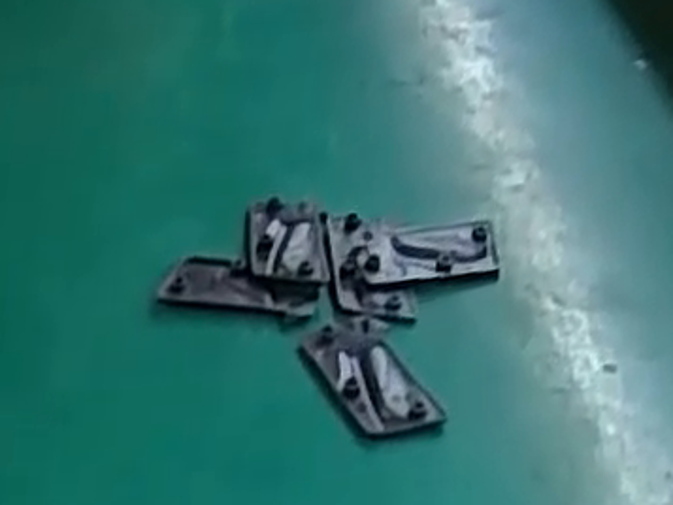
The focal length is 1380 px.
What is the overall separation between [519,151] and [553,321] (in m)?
0.063

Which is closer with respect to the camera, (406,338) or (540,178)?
(406,338)

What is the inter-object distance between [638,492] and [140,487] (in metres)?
0.093

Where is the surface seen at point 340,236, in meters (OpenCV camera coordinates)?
(0.001, -0.004, 0.310)

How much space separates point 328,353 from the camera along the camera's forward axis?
28.3 cm

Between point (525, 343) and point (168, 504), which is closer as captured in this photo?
point (168, 504)

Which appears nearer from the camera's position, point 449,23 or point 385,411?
point 385,411

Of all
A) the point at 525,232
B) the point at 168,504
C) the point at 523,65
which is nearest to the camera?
the point at 168,504

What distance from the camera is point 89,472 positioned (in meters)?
0.262

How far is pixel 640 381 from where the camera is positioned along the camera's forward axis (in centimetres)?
28.3

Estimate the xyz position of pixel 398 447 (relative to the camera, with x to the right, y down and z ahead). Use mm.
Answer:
(12, 38, 267)

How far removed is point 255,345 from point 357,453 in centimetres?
3.6

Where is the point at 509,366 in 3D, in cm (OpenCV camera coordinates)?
(3.5, 2.3, 28.5)

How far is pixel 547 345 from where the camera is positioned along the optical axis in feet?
0.951

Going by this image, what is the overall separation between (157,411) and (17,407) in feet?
0.105

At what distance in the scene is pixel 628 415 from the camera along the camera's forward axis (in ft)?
0.901

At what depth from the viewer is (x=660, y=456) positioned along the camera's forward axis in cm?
26.6

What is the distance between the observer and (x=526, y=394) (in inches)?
10.99

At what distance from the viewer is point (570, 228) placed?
322 millimetres

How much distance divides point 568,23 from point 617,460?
0.520 ft

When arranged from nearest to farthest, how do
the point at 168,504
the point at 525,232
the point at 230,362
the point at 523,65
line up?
the point at 168,504 < the point at 230,362 < the point at 525,232 < the point at 523,65

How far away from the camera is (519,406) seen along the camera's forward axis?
10.87 inches

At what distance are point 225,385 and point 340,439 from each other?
0.027 m
